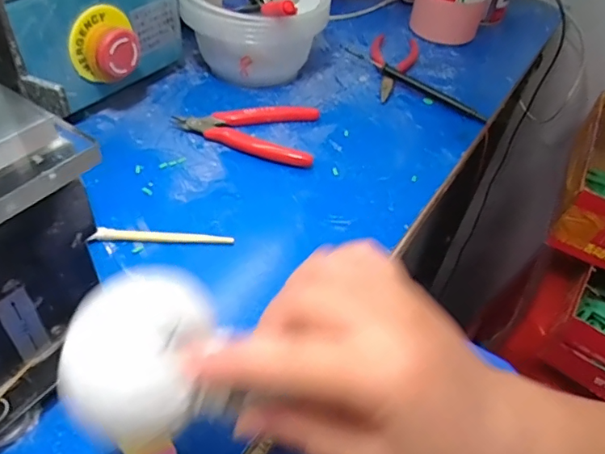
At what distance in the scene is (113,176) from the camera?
0.37 meters

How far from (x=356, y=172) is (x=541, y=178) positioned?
63.9 centimetres

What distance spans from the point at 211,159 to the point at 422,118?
20.4cm

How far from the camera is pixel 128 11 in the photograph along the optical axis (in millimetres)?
397

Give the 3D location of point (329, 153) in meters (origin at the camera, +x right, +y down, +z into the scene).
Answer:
(0.022, -0.062, 0.417)

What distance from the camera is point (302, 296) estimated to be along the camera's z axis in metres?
0.20

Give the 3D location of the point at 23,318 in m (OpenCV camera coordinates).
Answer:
(-0.133, 0.043, 0.235)

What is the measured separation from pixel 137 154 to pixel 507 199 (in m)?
0.79

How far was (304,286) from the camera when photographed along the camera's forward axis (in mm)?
208

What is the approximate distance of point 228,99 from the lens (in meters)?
0.46

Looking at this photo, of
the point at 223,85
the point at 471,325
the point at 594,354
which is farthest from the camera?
the point at 471,325

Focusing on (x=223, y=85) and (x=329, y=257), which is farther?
(x=223, y=85)

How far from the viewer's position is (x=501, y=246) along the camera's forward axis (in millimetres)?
1059

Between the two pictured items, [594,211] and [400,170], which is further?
[594,211]

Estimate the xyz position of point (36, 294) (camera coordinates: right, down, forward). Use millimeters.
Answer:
(-126, 32, 235)

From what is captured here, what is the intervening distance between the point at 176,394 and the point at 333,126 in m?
0.31

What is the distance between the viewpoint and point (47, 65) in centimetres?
36.1

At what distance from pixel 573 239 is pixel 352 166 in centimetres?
35.5

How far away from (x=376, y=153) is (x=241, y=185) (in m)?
0.12

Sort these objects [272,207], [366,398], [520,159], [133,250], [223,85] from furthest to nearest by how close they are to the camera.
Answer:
[520,159] > [223,85] > [272,207] > [133,250] > [366,398]

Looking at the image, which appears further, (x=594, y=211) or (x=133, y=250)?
(x=594, y=211)

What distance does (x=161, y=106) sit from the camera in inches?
17.48

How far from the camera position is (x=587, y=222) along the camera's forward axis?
1.891ft
